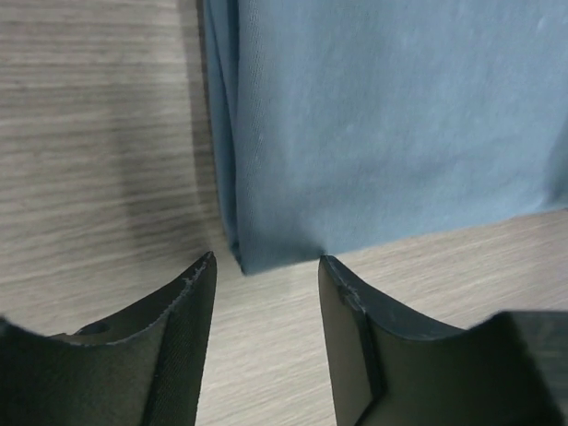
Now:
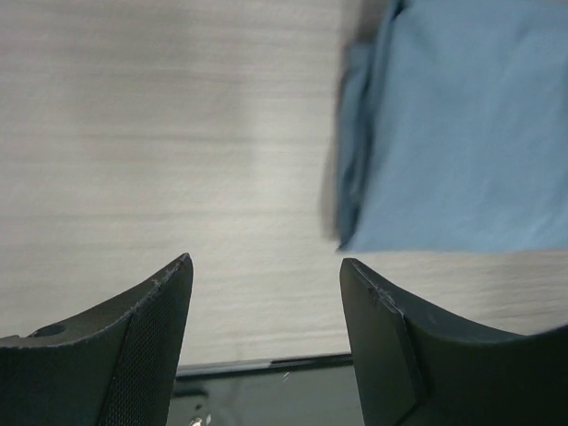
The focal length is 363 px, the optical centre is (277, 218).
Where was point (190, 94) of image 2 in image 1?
out of view
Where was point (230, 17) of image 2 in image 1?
out of view
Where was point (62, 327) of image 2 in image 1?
on the gripper
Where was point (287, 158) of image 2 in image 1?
hidden
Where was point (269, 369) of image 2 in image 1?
out of view
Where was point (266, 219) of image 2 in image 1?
out of view
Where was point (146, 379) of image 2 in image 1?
on the gripper
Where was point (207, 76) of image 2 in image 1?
out of view
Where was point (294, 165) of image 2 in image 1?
hidden
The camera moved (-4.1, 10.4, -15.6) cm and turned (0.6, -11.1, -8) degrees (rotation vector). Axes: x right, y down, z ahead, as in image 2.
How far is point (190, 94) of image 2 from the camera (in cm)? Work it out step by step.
Match in image 1: out of view, so can't triangulate
Estimated depth ~ 28.3 cm
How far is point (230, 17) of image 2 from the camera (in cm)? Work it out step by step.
Match in image 1: out of view, so can't triangulate
Estimated depth ~ 27.1 cm
